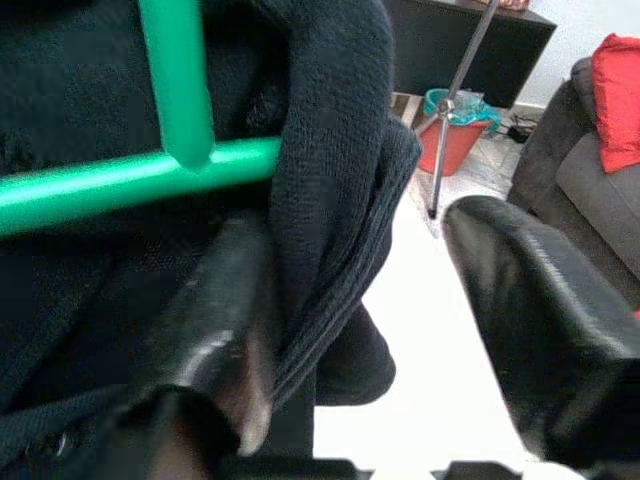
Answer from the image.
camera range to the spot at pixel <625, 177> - 92.4 cm.
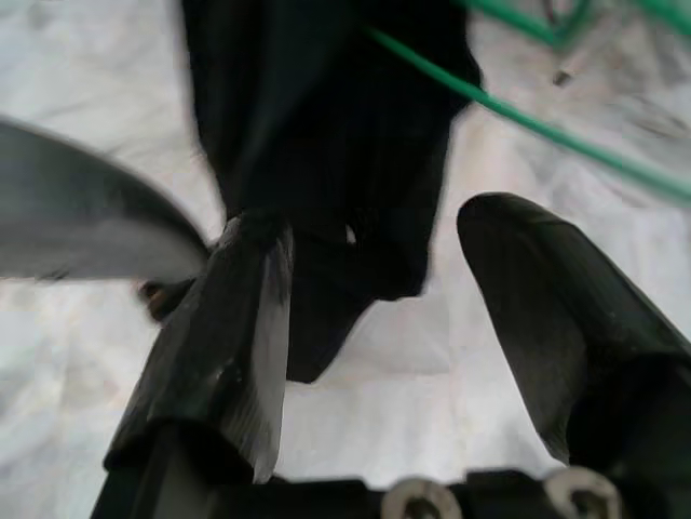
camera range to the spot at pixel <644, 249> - 86.6 cm.
